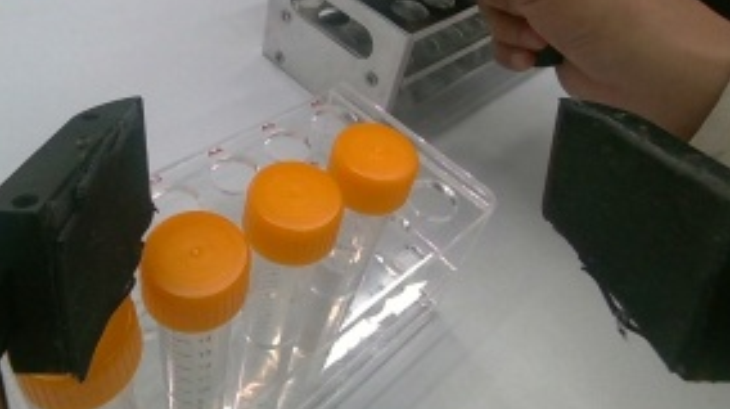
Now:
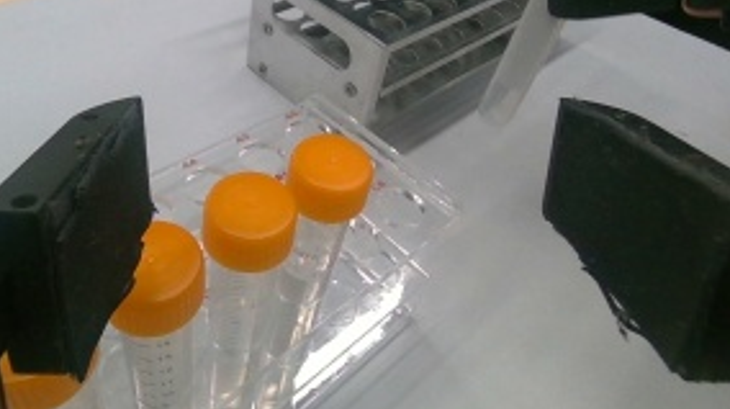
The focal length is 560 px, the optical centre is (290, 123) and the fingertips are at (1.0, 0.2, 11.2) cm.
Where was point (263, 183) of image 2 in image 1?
[307, 173]
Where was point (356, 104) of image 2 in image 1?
[377, 93]
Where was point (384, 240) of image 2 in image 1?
[412, 233]
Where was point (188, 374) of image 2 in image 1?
[224, 369]
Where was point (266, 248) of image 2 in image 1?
[311, 240]
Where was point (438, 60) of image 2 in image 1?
[460, 50]
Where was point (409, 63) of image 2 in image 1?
[430, 52]
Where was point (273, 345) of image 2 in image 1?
[302, 340]
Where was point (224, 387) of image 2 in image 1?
[251, 381]
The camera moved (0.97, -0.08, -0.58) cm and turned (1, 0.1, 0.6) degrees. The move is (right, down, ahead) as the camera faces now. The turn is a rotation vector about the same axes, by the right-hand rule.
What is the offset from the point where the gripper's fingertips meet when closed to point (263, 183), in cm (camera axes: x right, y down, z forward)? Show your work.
Same point in image 1: (307, 173)
Lens distortion: small
Without the rotation = (307, 173) rotated by (-1, -0.1, -0.6) degrees = (307, 183)
Parallax in x = 307 - 263 = 44 px
Pixels from centre = 307 - 290 = 17 px
Depth = (focal length * move right - pixels from centre * move ahead) / parallax = (560 * 0.97 - 17 * (-0.58)) / 44 = (543.2 - (-9.86)) / 44 = 553.06 / 44 = 12.6 cm
Right of the camera = (x - centre x) * depth / focal length = (263 - 290) * 12.6 / 560 = -0.6 cm
Down from the camera = (y - centre y) * depth / focal length = (183 - 123) * 12.6 / 560 = 1.4 cm
Offset = (right, down, depth) - fingertips = (-0.6, 1.4, 12.6) - (1.0, 0.2, 11.2) = (-1.6, 1.2, 1.4) cm
Between the fingers? maybe
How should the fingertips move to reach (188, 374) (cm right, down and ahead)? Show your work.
Same point in image 1: (224, 369)
Lens distortion: small
Without the rotation = (224, 369) rotated by (-1, -0.1, -0.6) degrees = (225, 381)
Parallax in x = 225 - 188 = 37 px
Pixels from centre = 225 - 290 = -65 px
Depth = (focal length * move right - pixels from centre * move ahead) / parallax = (560 * 0.97 - (-65) * (-0.58)) / 37 = (543.2 - 37.7) / 37 = 505.5 / 37 = 13.7 cm
Right of the camera = (x - centre x) * depth / focal length = (188 - 290) * 13.7 / 560 = -2.5 cm
Down from the camera = (y - centre y) * depth / focal length = (374 - 123) * 13.7 / 560 = 6.1 cm
Offset = (right, down, depth) - fingertips = (-2.5, 6.1, 13.7) - (1.0, 0.2, 11.2) = (-3.5, 5.9, 2.5) cm
Between the fingers? no
